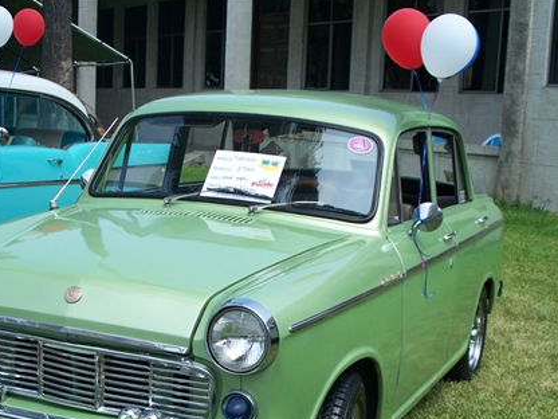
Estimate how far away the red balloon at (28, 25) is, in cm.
860.9
